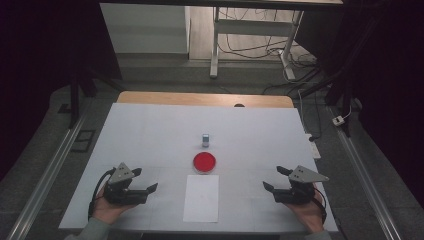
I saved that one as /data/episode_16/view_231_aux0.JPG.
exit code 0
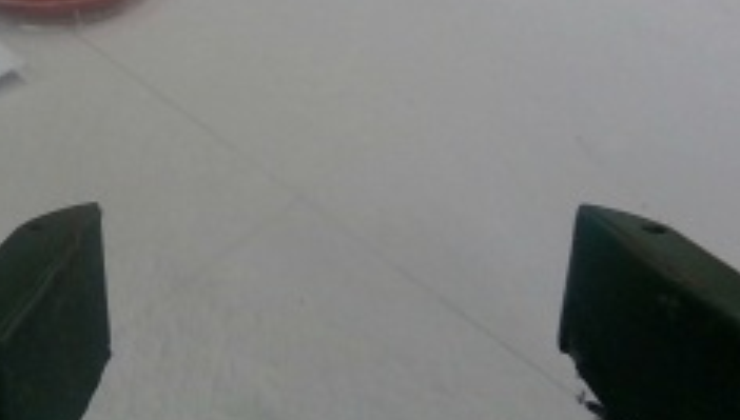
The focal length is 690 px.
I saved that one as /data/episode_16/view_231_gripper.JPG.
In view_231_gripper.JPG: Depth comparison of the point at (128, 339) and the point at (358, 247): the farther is the point at (358, 247).
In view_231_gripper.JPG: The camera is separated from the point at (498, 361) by 17.5 cm.
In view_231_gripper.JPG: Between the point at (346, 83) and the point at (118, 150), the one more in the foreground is the point at (118, 150).
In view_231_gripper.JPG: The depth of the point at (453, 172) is 21.9 cm.
